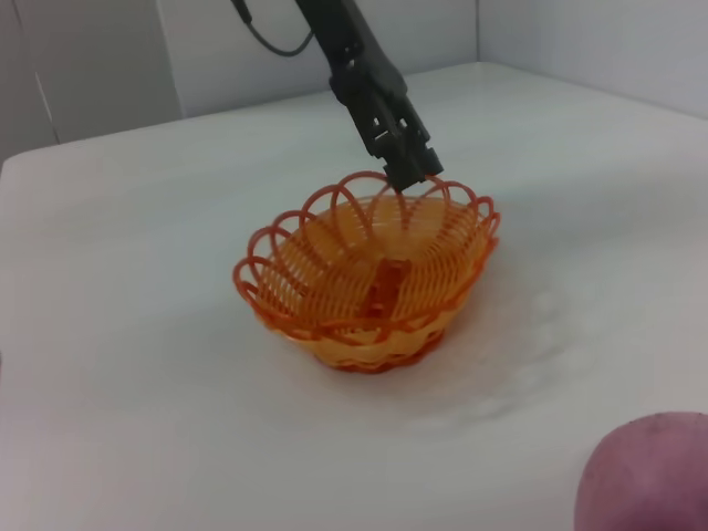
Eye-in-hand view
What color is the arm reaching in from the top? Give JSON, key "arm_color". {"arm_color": "black"}
Is it the spot at pixel <602, 226> or the spot at pixel <659, 384> that's farther from the camera? Tell me briefly. The more distant is the spot at pixel <602, 226>.
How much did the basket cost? Can't tell the basket's price from a photo.
Using depth, how far is the basket seen at <371, 278> from the spot at pixel <659, 384> in mm? No need to be exact. Tell me briefly. Close to 153mm.
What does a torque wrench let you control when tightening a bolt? The tightening torque applied
Does the spot at pixel <61, 438> appear deeper in the image than the basket seen at <371, 278>? no
How far from the camera would you say the spot at pixel <516, 444> is in mm? No need to be exact. Tell me briefly. Looks like 261mm.
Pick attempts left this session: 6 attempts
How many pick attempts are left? There are 6 attempts left.
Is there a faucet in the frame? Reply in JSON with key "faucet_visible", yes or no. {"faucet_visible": "no"}
